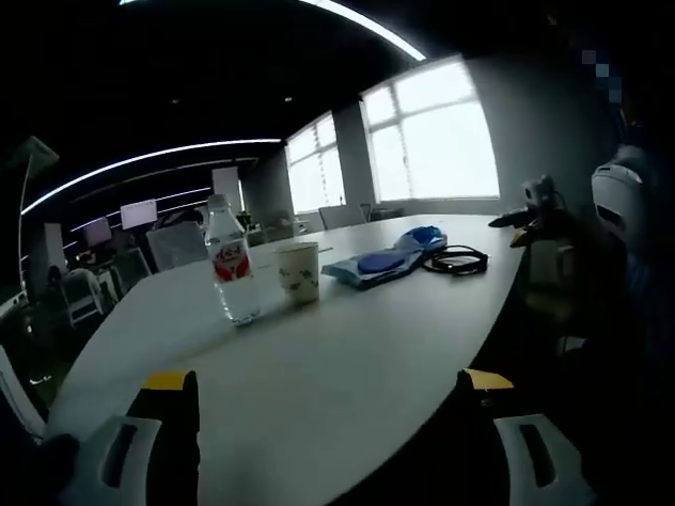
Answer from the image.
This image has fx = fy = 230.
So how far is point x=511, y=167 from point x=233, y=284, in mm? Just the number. 2459
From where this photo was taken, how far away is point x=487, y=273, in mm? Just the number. 337
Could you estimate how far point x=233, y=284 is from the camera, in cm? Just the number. 26.3
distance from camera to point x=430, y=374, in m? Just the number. 0.149
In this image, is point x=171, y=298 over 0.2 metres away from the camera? yes
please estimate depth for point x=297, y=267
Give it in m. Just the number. 0.310
